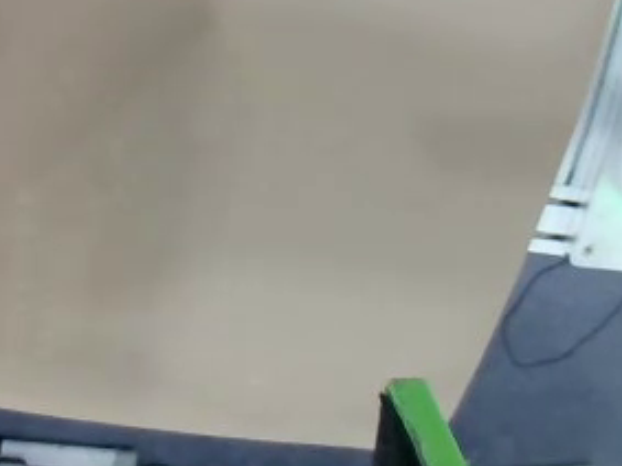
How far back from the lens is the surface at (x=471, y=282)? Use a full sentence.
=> The surface at (x=471, y=282) sits 45.8 centimeters from the camera.
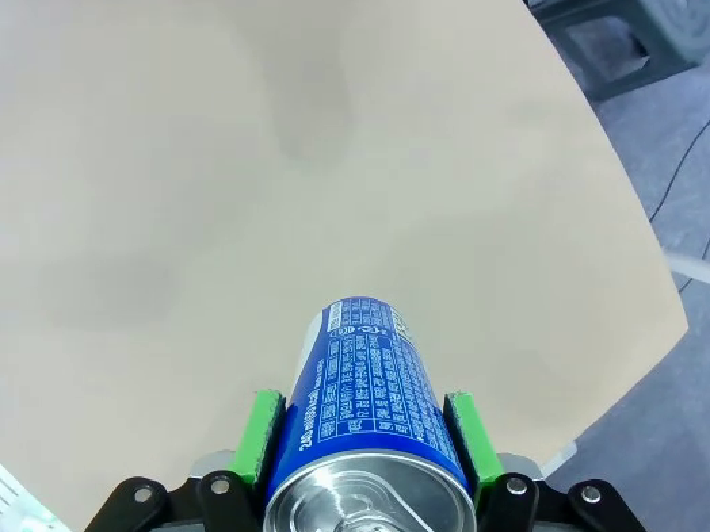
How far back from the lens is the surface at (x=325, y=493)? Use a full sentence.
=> The surface at (x=325, y=493) sits 9.4 centimeters from the camera.
